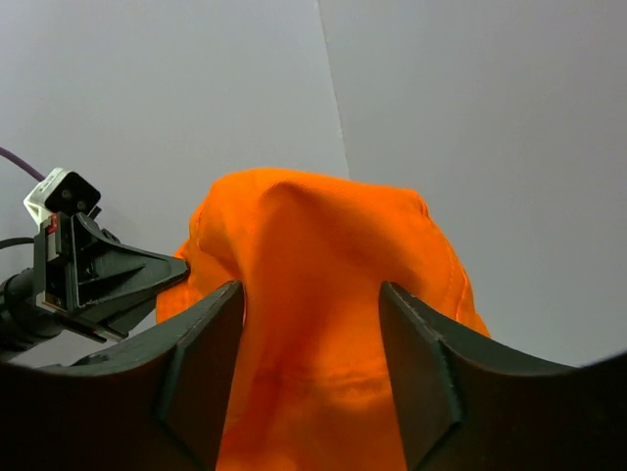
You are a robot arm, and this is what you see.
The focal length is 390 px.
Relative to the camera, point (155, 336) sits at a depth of 9.1 centimeters.
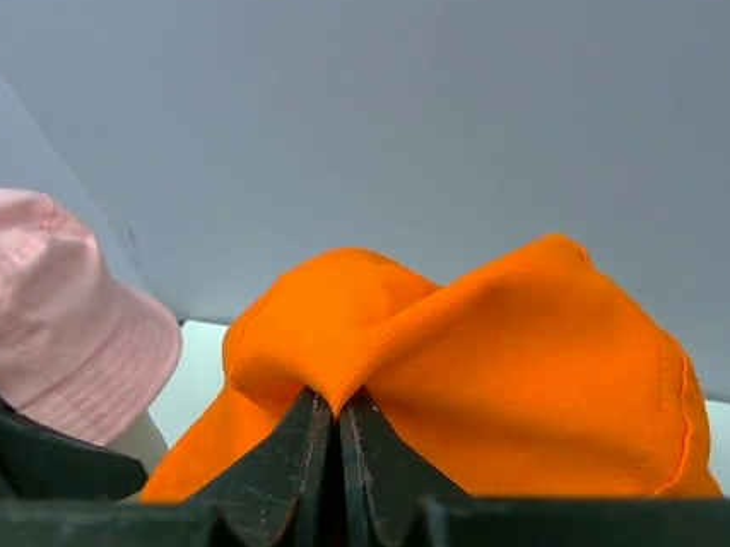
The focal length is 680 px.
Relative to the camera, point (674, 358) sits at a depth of 17.9 centimeters.
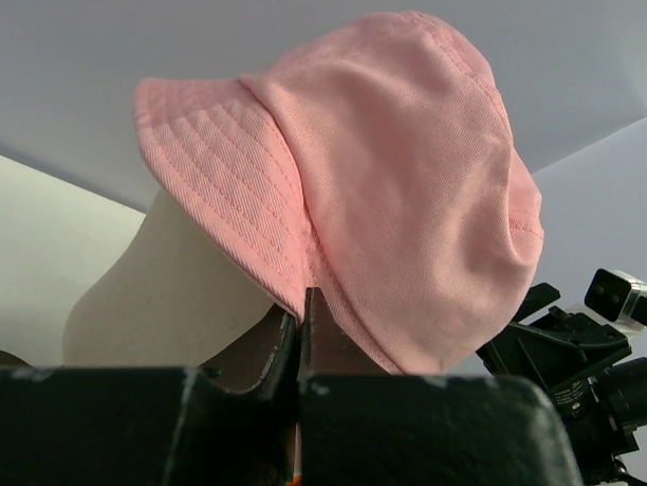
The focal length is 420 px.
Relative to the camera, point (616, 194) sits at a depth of 96.2 centimeters.
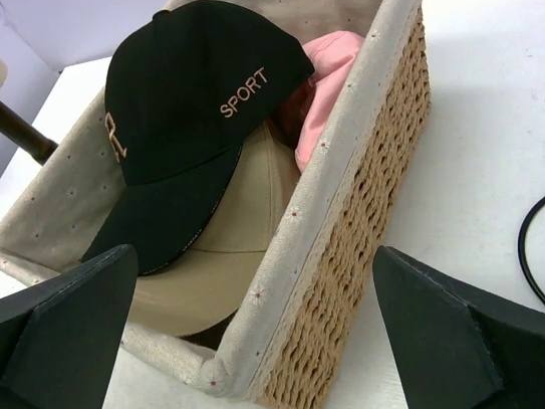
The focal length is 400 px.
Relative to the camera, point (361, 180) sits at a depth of 28.9 centimeters.
